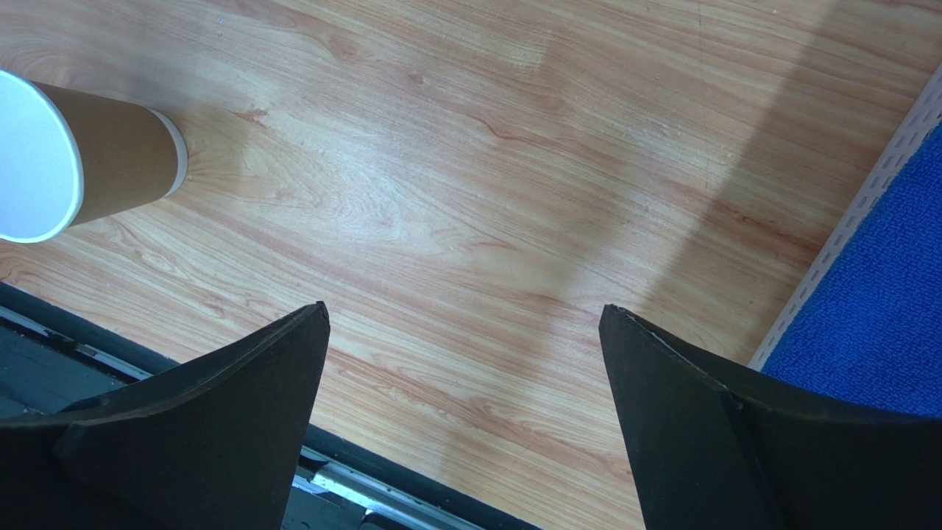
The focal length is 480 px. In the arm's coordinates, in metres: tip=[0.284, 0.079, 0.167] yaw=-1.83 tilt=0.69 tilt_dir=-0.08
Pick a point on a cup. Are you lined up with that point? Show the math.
Cup: pixel (93, 149)
Where the gripper would land, going straight down: (503, 240)
Gap right in the picture ≈ -0.208 m
Gap up in the picture ≈ 0.058 m
Picture right, in the arm's axes = (cos(yaw), sin(yaw)) = (cos(-1.83), sin(-1.83)) = (-0.256, -0.967)
Picture up, in the arm's axes = (-sin(yaw), cos(yaw)) = (0.967, -0.256)
Move = gap right · picture right + gap up · picture up = -0.208 · (-0.256, -0.967) + 0.058 · (0.967, -0.256) = (0.109, 0.186) m
Target = tip + move = (0.284, 0.079) + (0.109, 0.186) = (0.393, 0.265) m
Length of the move = √(0.109² + 0.186²) = 0.216 m
Lined up (within 0.02 m)? 0.216 ≥ 0.02, so no
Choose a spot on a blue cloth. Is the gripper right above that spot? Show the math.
Blue cloth: pixel (858, 350)
Where the gripper would land, going straight down: (503, 240)
Gap right in the picture ≈ 0.132 m
Gap up in the picture ≈ -0.017 m
Picture right, in the arm's axes = (cos(yaw), sin(yaw)) = (cos(-1.83), sin(-1.83)) = (-0.256, -0.967)
Picture up, in the arm's axes = (-sin(yaw), cos(yaw)) = (0.967, -0.256)
Move = gap right · picture right + gap up · picture up = 0.132 · (-0.256, -0.967) + (-0.017) · (0.967, -0.256) = (-0.050, -0.123) m
Target = tip + move = (0.284, 0.079) + (-0.050, -0.123) = (0.234, -0.044) m
Length of the move = √((-0.050)² + (-0.123)²) = 0.133 m
Lined up (within 0.02 m)? 0.133 ≥ 0.02, so no
